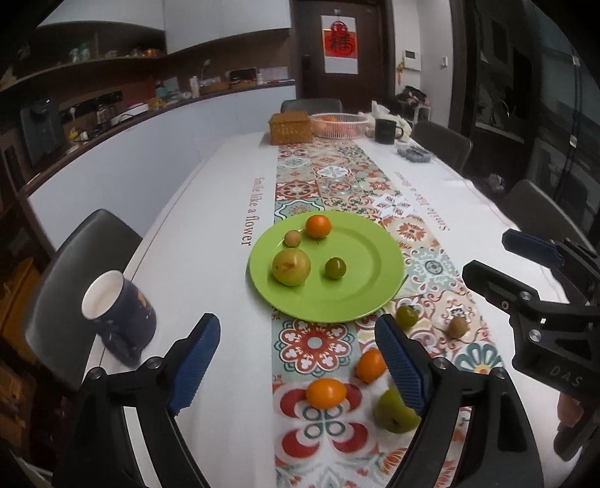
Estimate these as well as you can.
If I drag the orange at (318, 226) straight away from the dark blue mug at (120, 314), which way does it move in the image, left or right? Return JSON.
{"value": "right"}
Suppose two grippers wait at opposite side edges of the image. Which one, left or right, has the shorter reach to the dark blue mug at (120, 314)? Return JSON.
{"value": "left"}
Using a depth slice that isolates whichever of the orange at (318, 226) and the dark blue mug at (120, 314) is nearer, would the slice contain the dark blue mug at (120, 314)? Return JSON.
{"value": "yes"}
